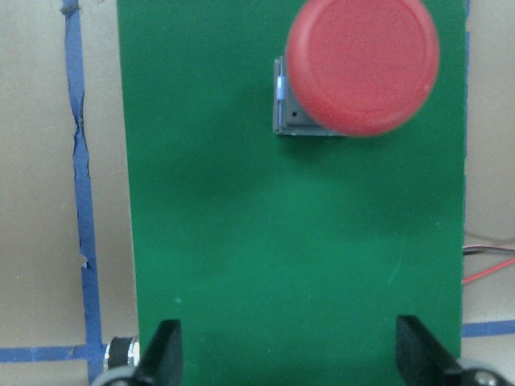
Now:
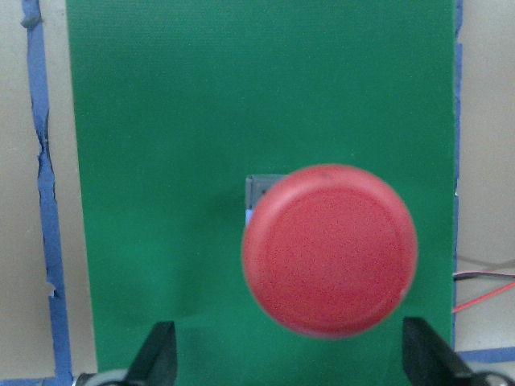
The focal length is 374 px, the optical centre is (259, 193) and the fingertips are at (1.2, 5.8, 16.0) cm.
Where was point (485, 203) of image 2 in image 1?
[491, 182]
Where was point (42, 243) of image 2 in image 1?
[76, 217]
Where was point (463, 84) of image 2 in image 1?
[471, 70]
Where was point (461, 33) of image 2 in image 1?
[468, 21]
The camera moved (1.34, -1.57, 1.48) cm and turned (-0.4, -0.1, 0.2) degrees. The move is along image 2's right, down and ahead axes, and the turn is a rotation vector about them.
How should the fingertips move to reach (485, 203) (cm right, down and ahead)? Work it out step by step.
Match in image 1: (491, 182)
Lens distortion: small
With the camera's turn undone = (491, 182) rotated by (0.4, 0.1, -0.2) degrees = (492, 179)
Parallax in y = 179 - 203 = -24 px
Pixels from centre = 179 - 193 = -14 px
Depth = (focal length * move down - pixels from centre * move ahead) / parallax = (374 * (-1.57) - (-14) * 1.48) / (-24) = (-587.18 - (-20.72)) / (-24) = -566.46 / (-24) = 23.6 cm
Right of the camera = (x - centre x) * depth / focal length = (485 - 259) * 23.6 / 374 = 14.3 cm
Down from the camera = (y - centre y) * depth / focal length = (203 - 193) * 23.6 / 374 = 0.6 cm
From the fingertips = (right, down, depth) - fingertips = (14.3, 0.6, 23.6) - (1.2, 5.8, 16.0) = (13.1, -5.2, 7.6) cm
Between the fingers? no
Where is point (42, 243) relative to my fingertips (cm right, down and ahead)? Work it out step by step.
Match in image 1: (76, 217)
Lens distortion: small
With the camera's turn undone = (76, 217) rotated by (0.4, 0.1, -0.2) degrees = (77, 215)
Parallax in x = 77 - 42 = 35 px
Pixels from centre = 77 - 259 = -182 px
Depth = (focal length * move right - pixels from centre * move ahead) / parallax = (374 * 1.34 - (-182) * 1.48) / 35 = (501.16 - (-269.36)) / 35 = 770.52 / 35 = 22.0 cm
Right of the camera = (x - centre x) * depth / focal length = (42 - 259) * 22.0 / 374 = -12.8 cm
Down from the camera = (y - centre y) * depth / focal length = (243 - 193) * 22.0 / 374 = 2.9 cm
From the fingertips = (right, down, depth) - fingertips = (-12.8, 2.9, 22.0) - (1.2, 5.8, 16.0) = (-14.0, -2.9, 6.0) cm
Between the fingers? no
